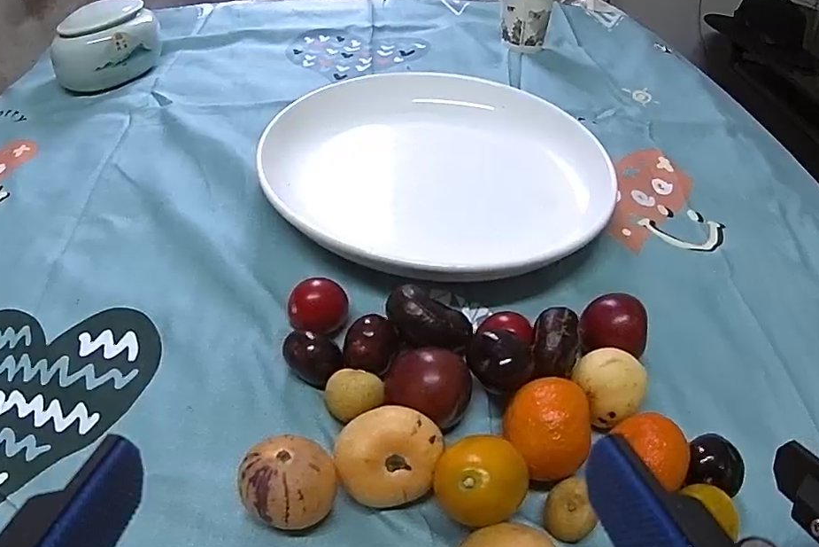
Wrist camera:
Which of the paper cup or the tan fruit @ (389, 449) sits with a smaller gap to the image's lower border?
the tan fruit
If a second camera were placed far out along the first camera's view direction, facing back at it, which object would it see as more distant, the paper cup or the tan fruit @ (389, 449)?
the tan fruit
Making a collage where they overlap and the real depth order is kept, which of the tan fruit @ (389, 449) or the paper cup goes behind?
the paper cup
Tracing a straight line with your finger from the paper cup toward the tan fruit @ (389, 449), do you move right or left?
left
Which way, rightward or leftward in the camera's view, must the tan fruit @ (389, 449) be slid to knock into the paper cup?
rightward
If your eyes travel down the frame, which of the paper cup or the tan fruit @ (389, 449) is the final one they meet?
the tan fruit
